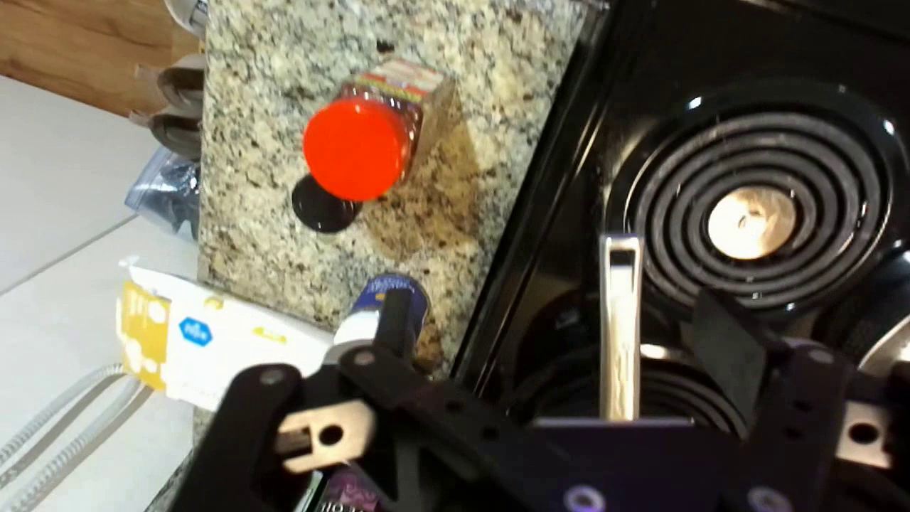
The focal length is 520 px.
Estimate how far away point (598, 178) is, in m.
0.366
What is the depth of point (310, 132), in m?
0.277
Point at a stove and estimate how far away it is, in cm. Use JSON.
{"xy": [721, 150], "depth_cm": 33.6}
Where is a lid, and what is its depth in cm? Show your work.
Position in the image: (355, 134)
Edges: (303, 149), (407, 149)
Apparent size = 407 - 303 = 104 px
Real size ≈ 5.7 cm
Depth = focal length · real size / apparent size = 520 · 5.7 / 104 = 28.5 cm
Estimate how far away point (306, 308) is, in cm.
52.9
